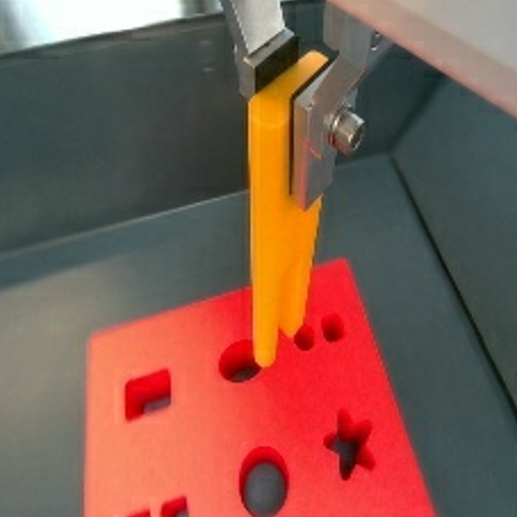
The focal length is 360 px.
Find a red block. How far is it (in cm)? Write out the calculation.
Position in the image: (171, 433)
Edges: (87, 396), (392, 396)
Size in the image = 392 - 87 = 305 px
Physical size: about 23.5 cm
Distance from the camera = focal length * physical size / size in the image = 360 * 23.5 / 305 = 27.7 cm
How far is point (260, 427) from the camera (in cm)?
26.2
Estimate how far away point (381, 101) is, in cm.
41.4
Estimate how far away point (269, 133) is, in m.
0.125
